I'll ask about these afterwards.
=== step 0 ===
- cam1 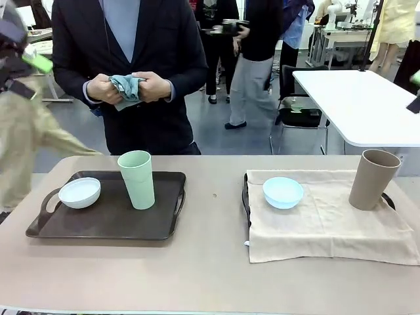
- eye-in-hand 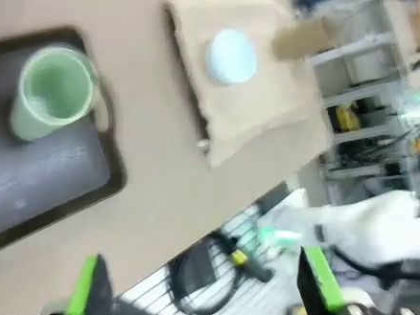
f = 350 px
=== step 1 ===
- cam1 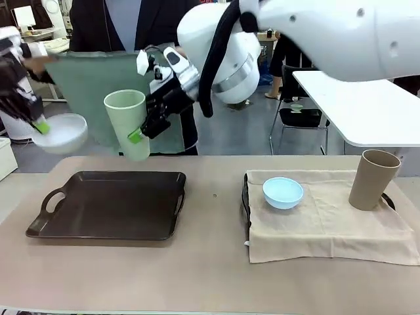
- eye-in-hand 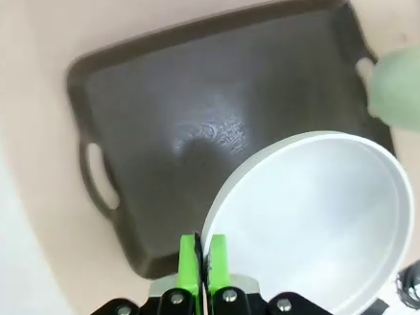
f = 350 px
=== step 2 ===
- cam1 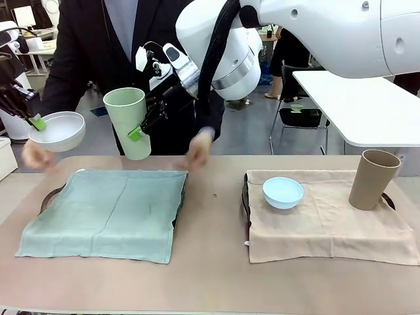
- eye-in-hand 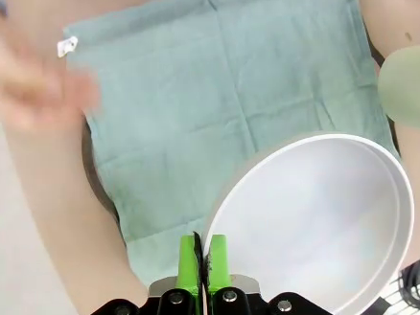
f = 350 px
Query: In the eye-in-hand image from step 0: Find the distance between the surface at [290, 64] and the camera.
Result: roughly 91.7 cm
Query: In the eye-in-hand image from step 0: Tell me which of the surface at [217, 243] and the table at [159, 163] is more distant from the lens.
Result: the surface at [217, 243]
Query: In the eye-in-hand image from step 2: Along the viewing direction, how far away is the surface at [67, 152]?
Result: roughly 42.7 cm
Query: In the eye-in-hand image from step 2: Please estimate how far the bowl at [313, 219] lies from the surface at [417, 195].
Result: roughly 41.0 cm
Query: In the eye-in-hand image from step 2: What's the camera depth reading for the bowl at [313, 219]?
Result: roughly 18.0 cm
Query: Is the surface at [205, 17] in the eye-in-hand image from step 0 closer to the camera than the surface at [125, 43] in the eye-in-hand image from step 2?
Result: no
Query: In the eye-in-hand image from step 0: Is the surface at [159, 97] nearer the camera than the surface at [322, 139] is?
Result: yes
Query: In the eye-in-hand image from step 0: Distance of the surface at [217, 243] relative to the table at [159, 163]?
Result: roughly 33.6 cm
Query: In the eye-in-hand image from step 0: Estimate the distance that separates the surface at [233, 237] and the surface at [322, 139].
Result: roughly 40.2 cm
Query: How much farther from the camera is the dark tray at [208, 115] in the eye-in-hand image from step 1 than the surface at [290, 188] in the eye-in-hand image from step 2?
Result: 26.2 cm
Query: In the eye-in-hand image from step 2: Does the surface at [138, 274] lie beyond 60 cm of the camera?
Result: no
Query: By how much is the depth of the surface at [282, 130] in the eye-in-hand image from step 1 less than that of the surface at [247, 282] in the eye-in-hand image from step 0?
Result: 48.5 cm
